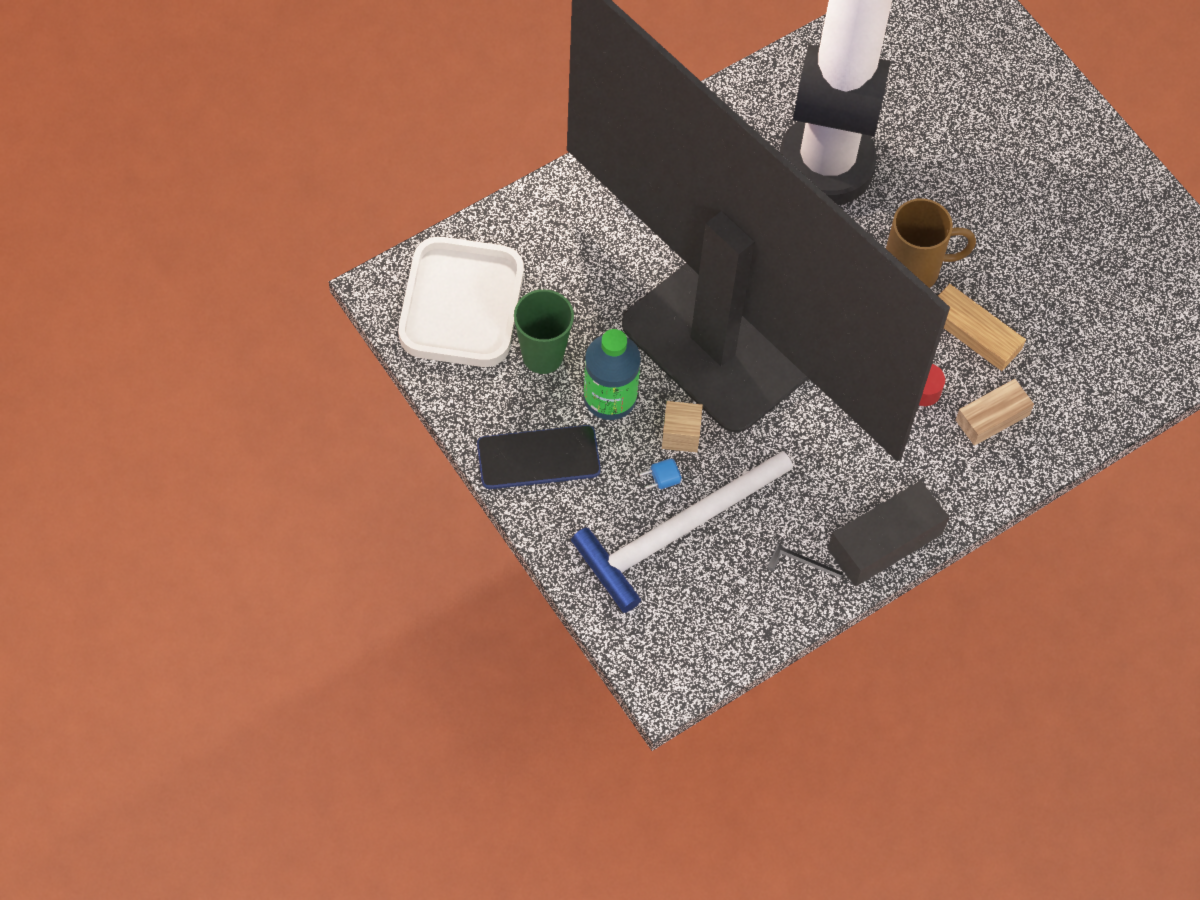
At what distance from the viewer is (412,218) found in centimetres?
406.0

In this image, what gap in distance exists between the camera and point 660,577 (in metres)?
2.919

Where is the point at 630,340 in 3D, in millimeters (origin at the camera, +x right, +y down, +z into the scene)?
(37, -131, 2942)

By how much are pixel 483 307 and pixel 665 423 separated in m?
0.290

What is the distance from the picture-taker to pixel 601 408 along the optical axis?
9.800 ft

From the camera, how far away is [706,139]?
2.739m

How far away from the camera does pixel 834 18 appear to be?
291.7cm

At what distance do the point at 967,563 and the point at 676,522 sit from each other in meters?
1.015

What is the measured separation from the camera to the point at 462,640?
3.729m

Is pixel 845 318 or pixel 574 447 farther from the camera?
pixel 574 447

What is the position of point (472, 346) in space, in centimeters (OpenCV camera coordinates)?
(-15.8, -12.9, 304.7)

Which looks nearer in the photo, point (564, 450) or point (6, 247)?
point (564, 450)

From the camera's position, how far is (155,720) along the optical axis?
3657 millimetres

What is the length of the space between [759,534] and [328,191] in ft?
4.608

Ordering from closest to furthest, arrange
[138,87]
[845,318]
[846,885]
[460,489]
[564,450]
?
[845,318] → [564,450] → [846,885] → [460,489] → [138,87]

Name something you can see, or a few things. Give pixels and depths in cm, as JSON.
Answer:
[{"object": "monitor", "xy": [745, 247], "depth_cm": 280.0}, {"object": "tray", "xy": [461, 301], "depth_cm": 307.5}]

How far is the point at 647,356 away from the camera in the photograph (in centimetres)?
305.2

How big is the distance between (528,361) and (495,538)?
83.3 centimetres
